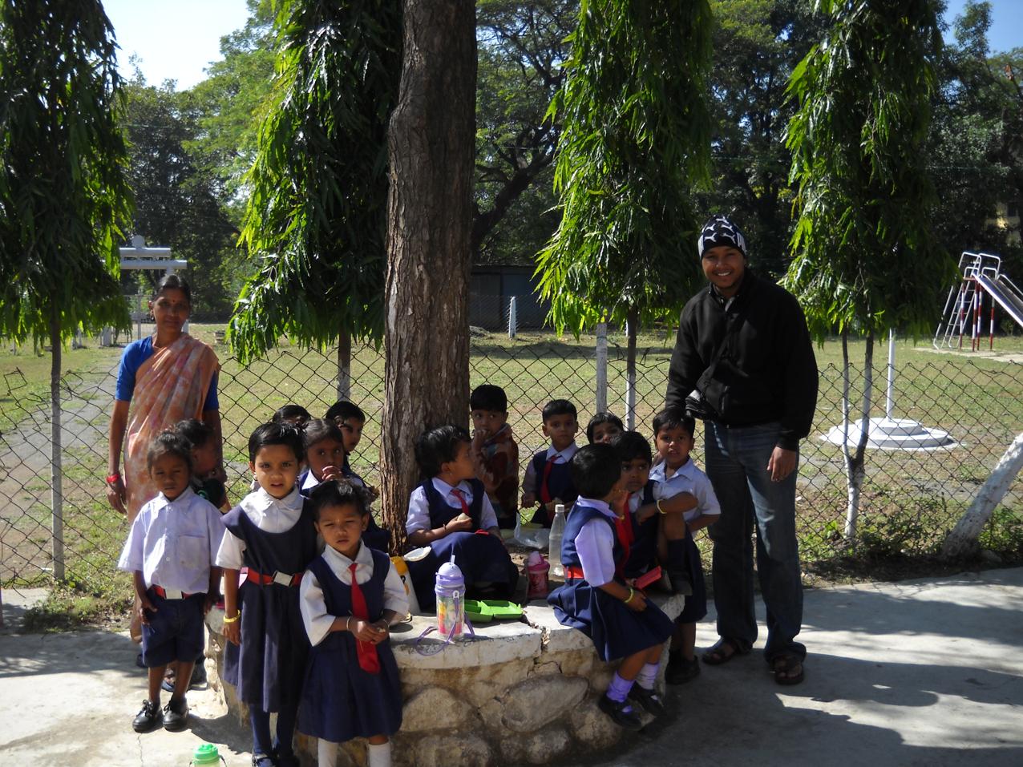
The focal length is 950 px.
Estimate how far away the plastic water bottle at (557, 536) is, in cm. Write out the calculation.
Opposite edges: (558, 503), (555, 578)
Physical size ≈ 32.8 cm
Size in pixels = sqrt((558 - 555)^2 + (578 - 503)^2) = 75 px
Depth = focal length * physical size / size in pixels = 950 * 32.8 / 75 = 415.5 cm
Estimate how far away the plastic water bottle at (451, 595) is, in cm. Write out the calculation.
Opposite edges: (450, 561), (449, 641)
Physical size ≈ 27.9 cm
Size in pixels = sqrt((450 - 449)^2 + (641 - 561)^2) = 80 px
Depth = focal length * physical size / size in pixels = 950 * 27.9 / 80 = 331.3 cm
